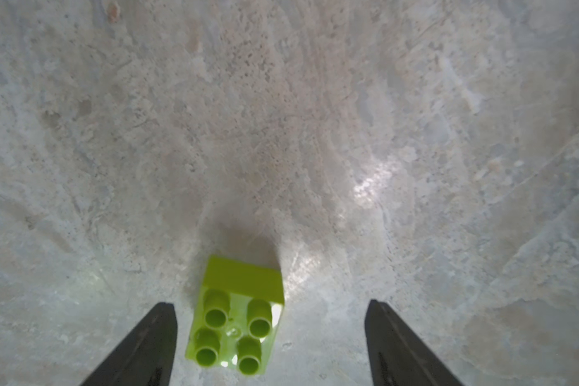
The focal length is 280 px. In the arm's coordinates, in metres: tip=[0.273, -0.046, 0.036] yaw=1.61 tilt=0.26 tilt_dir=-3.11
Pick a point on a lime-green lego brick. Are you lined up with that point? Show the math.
Lime-green lego brick: at (241, 294)
Where the gripper would land: (270, 274)
Offset right in the picture ≈ -0.011 m
Offset up in the picture ≈ -0.004 m
Picture right, in the arm's axes = (cos(yaw), sin(yaw)) = (cos(1.61), sin(1.61)) = (-0.039, 0.999)
Picture up, in the arm's axes = (-sin(yaw), cos(yaw)) = (-0.999, -0.039)
Move = offset right × picture right + offset up × picture up = -0.011 × (-0.039, 0.999) + (-0.004) × (-0.999, -0.039) = (0.004, -0.011) m
Target = tip + move = (0.273, -0.046) + (0.004, -0.011) = (0.277, -0.057) m
Length of the move = √(0.004² + (-0.011)²) = 0.012 m
Lined up (within 0.02 m)? 0.012 < 0.02, so yes
